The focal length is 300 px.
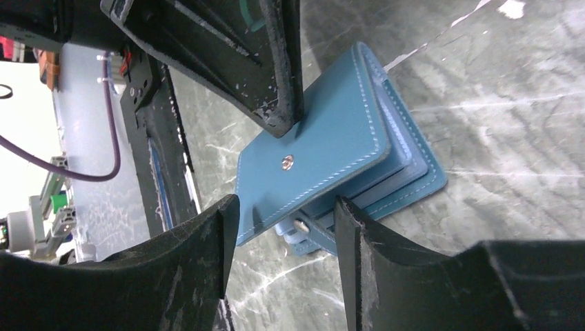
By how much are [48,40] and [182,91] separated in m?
0.138

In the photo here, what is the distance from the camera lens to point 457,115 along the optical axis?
0.129 m

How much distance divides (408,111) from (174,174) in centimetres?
24.9

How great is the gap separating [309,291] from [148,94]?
0.272 metres

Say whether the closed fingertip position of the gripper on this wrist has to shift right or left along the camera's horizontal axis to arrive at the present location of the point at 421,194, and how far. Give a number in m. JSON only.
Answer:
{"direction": "right", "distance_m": 0.061}

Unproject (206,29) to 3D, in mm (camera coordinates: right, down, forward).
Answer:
(-37, -54, 119)

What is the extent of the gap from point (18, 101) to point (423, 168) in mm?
2390

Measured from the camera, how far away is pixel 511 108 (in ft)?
0.380

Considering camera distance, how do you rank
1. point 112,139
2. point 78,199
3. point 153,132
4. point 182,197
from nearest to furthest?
1. point 182,197
2. point 153,132
3. point 112,139
4. point 78,199

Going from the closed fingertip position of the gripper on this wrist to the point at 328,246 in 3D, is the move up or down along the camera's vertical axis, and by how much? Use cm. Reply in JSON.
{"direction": "down", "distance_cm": 2.6}

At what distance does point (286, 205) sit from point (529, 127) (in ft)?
0.330

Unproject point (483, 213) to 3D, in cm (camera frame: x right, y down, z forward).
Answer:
(7.8, 2.1, 12.4)

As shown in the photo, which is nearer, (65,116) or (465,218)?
(465,218)

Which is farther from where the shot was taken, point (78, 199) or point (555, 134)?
point (78, 199)

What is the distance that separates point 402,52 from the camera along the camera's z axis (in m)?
0.144

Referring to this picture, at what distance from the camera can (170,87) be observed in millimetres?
311

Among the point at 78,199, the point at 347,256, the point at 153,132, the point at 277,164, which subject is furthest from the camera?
the point at 78,199

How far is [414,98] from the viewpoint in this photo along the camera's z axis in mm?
141

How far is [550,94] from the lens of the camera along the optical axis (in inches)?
4.25

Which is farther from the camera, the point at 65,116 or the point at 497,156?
the point at 65,116

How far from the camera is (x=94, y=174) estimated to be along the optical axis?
512 mm

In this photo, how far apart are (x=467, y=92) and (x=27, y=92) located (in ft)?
7.937

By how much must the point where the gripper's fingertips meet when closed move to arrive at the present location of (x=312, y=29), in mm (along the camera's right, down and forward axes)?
(15, -100, 31)

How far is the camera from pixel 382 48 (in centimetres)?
15.1

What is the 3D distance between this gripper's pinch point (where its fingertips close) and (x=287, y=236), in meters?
0.040

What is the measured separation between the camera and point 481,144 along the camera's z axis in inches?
4.86

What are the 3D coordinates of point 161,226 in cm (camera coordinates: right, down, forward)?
(-15.0, 6.9, 32.7)
